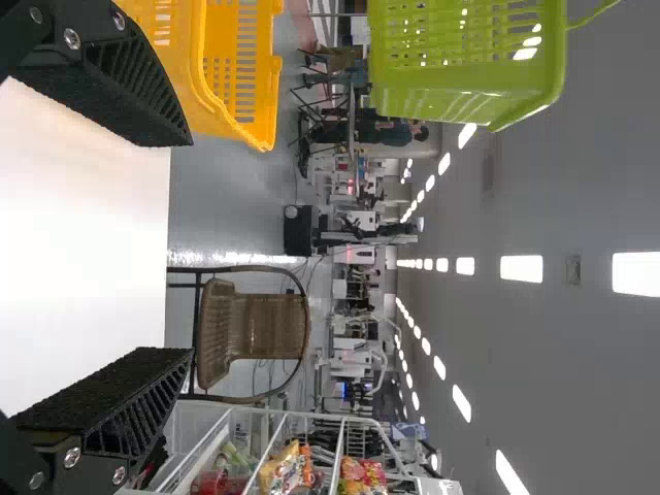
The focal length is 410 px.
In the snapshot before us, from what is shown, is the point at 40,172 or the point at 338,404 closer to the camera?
the point at 40,172

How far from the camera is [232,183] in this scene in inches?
118.15

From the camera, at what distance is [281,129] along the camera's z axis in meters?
4.445

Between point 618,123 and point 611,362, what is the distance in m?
1.700

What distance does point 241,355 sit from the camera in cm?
189.4

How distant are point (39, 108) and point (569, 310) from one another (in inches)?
151.36

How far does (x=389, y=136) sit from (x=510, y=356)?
134.74 inches

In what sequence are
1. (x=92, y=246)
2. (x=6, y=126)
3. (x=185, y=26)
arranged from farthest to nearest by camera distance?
1. (x=92, y=246)
2. (x=6, y=126)
3. (x=185, y=26)

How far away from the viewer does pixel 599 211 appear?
9.975 feet

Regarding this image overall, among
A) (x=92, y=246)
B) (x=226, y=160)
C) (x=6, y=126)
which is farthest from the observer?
(x=226, y=160)

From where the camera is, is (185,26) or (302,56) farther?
(302,56)

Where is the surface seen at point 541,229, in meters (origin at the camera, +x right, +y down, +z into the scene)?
(2.046, -0.155, 3.992)

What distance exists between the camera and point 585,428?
3148 millimetres

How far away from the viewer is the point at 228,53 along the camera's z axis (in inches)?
22.88

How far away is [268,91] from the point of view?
58.4 cm

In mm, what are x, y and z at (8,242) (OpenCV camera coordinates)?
(-324, -2, 400)

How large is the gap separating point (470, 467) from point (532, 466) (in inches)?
89.38

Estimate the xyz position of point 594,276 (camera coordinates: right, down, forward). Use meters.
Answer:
(1.983, 0.243, 3.075)

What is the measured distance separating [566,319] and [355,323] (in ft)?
17.532

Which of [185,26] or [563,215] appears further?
[563,215]

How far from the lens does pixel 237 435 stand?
3.145 m

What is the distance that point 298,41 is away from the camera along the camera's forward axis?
5.260 meters

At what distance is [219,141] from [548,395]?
11.935ft
